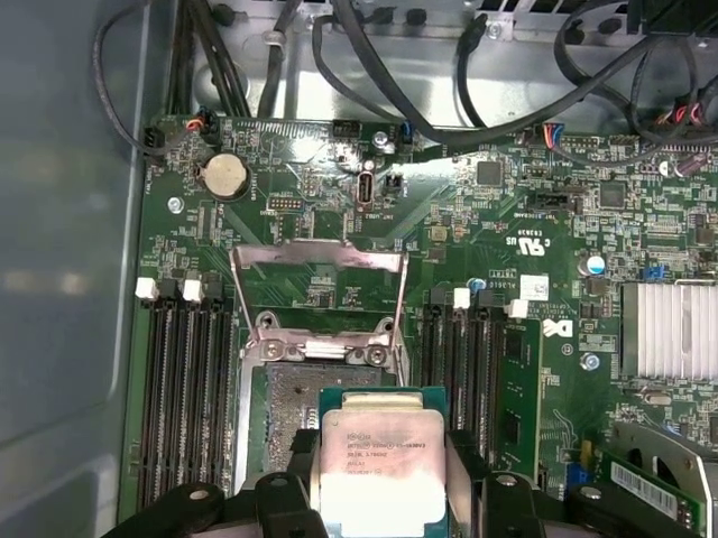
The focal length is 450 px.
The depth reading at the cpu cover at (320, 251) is two hundred six millimetres.
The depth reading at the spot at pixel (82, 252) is one hundred seventy millimetres.
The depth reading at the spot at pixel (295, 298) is two hundred five millimetres.
